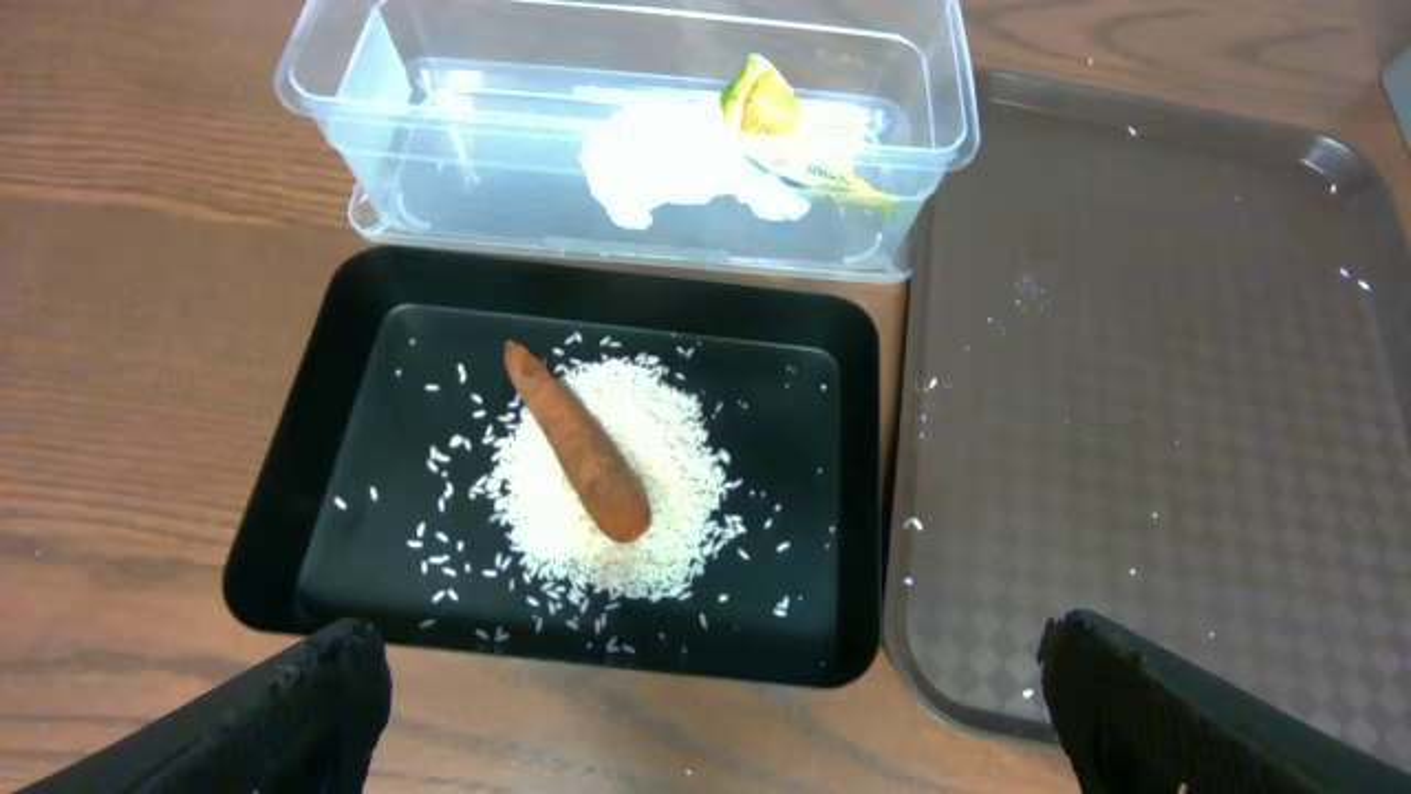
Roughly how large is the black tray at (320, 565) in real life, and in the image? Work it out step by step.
True size ≈ 27.9 cm
Edges: (275, 433), (876, 495)
Size in pixels = √((876 − 275)² + (495 − 433)²) = 604 px
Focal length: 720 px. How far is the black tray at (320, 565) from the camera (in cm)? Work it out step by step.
Depth = focal length × true size / size in pixels = 720 × 27.9 / 604 = 33.3 cm
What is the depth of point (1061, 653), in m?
0.090
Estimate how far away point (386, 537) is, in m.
0.336
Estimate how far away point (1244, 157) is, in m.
0.475
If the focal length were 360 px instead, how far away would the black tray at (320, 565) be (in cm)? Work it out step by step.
Depth = focal length × true size / size in pixels = 360 × 27.9 / 604 = 16.6 cm
